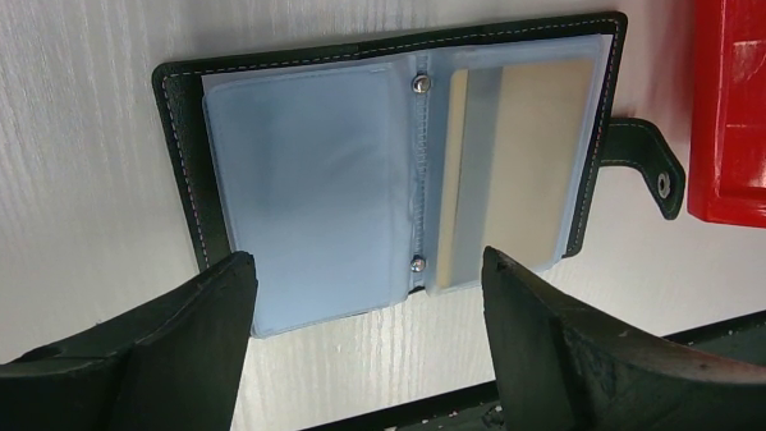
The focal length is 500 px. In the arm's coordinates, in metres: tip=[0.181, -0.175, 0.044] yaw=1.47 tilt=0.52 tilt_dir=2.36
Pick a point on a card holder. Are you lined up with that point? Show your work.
Card holder: at (363, 165)
Going straight down, the gripper lands at: (342, 224)
Gap right in the picture ≈ 0.008 m
Gap up in the picture ≈ 0.020 m
Picture right, in the arm's axes = (cos(yaw), sin(yaw)) = (cos(1.47), sin(1.47)) = (0.101, 0.995)
Picture up, in the arm's axes = (-sin(yaw), cos(yaw)) = (-0.995, 0.101)
Move = gap right * picture right + gap up * picture up = 0.008 * (0.101, 0.995) + 0.020 * (-0.995, 0.101) = (-0.019, 0.010) m
Goal = tip + move = (0.181, -0.175) + (-0.019, 0.010) = (0.162, -0.165) m
Distance to move = sqrt((-0.019)^2 + 0.010^2) = 0.021 m
Lined up (within 0.02 m)? 0.021 >= 0.02, so no
